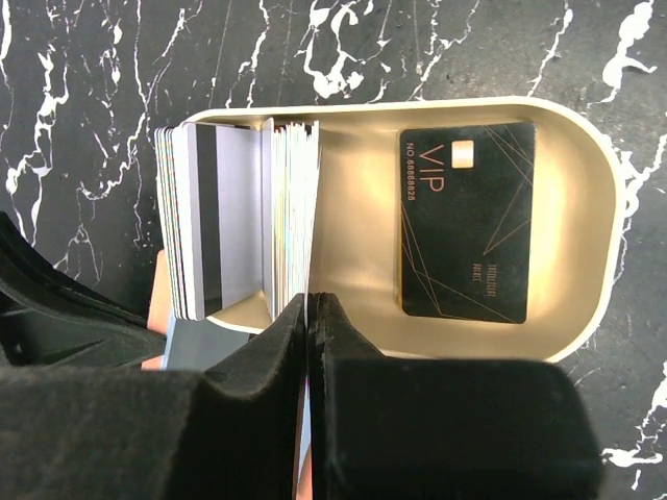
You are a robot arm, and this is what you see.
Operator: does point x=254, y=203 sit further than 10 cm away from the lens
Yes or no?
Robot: yes
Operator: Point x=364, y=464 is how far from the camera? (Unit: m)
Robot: 0.029 m
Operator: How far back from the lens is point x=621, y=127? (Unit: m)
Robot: 0.159 m
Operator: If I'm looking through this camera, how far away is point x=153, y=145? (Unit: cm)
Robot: 24.2 cm
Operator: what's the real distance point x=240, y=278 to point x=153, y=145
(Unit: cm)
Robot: 10.7 cm
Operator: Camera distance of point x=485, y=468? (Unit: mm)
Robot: 29 mm
